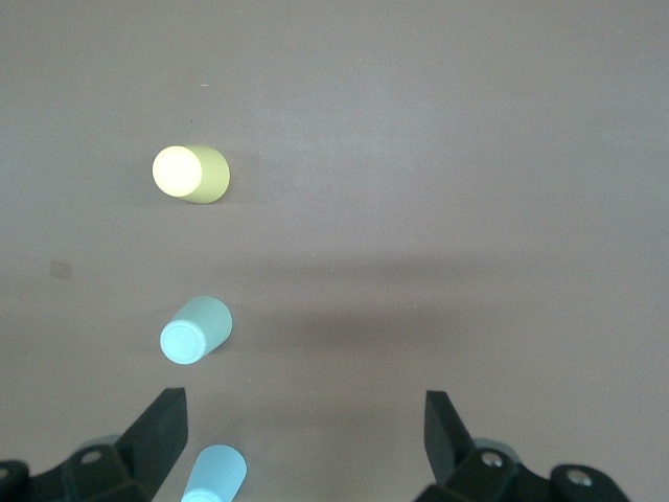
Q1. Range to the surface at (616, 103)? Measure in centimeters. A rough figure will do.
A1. Roughly 51 centimeters.

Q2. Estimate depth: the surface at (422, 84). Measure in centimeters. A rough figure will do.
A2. Roughly 51 centimeters.

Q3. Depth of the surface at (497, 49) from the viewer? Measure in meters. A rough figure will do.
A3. Roughly 0.51 meters.

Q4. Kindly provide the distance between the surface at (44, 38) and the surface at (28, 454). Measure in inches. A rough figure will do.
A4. Roughly 23 inches.

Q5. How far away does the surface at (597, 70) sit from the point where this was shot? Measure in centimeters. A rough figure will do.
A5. Roughly 51 centimeters.

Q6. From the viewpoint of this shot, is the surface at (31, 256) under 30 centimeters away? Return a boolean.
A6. False

